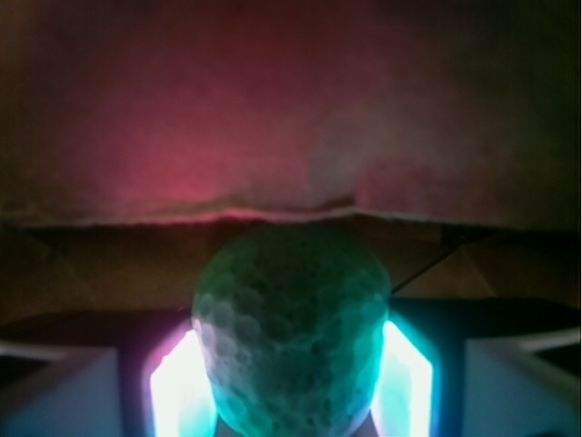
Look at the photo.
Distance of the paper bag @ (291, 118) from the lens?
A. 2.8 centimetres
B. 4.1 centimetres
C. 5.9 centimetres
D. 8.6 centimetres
D
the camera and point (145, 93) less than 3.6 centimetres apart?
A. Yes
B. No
B
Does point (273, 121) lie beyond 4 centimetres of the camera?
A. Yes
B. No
A
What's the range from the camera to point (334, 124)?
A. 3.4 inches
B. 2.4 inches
A
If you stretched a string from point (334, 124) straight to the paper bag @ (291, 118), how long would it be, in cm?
1.2 centimetres.
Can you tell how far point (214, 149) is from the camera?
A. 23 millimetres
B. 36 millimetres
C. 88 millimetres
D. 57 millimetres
C
